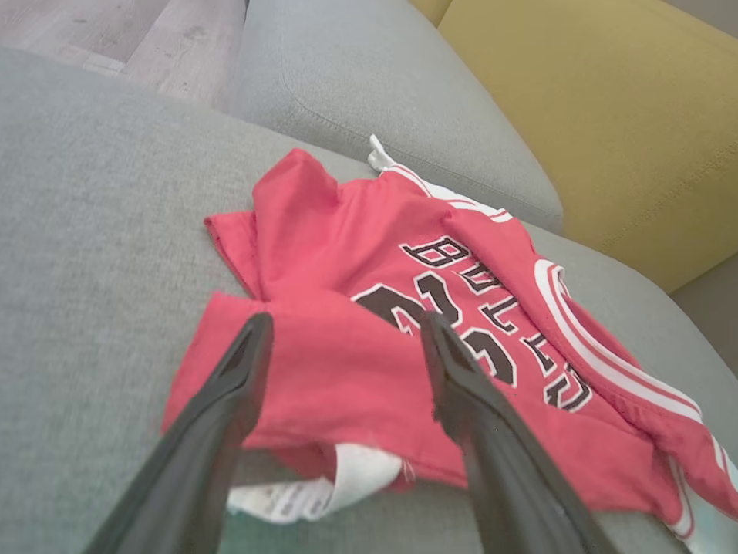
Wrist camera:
farther object (point x=524, y=392 | the yellow backrest at x=623, y=116):
yellow backrest at x=623, y=116
distance between point x=281, y=59 and point x=716, y=468 (inches):
23
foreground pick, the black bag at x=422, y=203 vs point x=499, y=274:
Black bag not visible.
